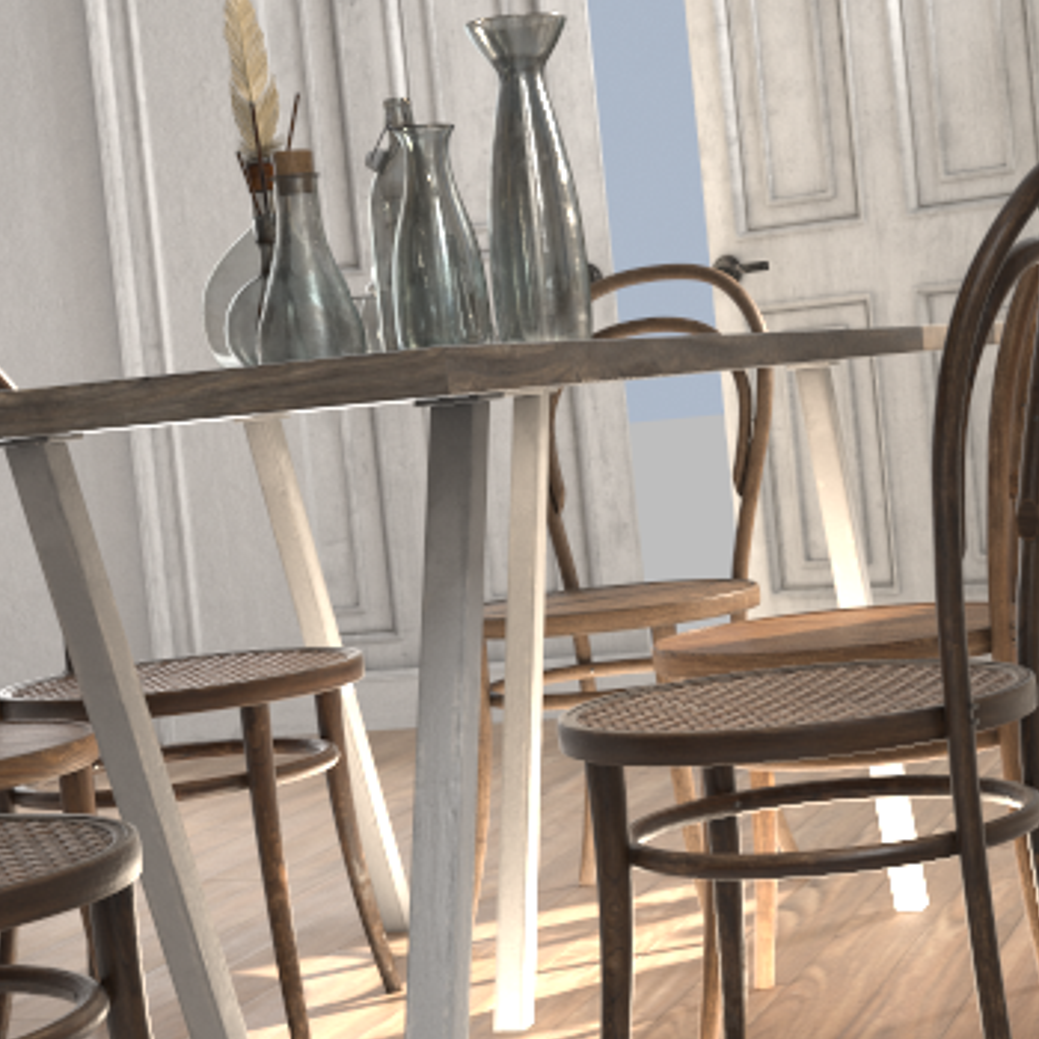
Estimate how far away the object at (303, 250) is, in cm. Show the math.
Edges: (290, 149), (315, 360)
True size ~ 19.8 cm
Size in pixels = sqrt((315 - 290)**2 + (360 - 149)**2) = 212 px
Focal length ~ 2630 px
Distance from the camera = focal length * true size / size in pixels = 2630 * 19.8 / 212 = 245.6 cm
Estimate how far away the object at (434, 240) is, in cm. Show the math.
Edges: (407, 104), (416, 348)
True size ~ 25.7 cm
Size in pixels = sqrt((416 - 407)**2 + (348 - 104)**2) = 244 px
Distance from the camera = focal length * true size / size in pixels = 2630 * 25.7 / 244 = 277.0 cm
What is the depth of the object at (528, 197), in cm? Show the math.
Edges: (517, 13), (544, 339)
True size ~ 36.8 cm
Size in pixels = sqrt((544 - 517)**2 + (339 - 13)**2) = 327 px
Distance from the camera = focal length * true size / size in pixels = 2630 * 36.8 / 327 = 296.0 cm
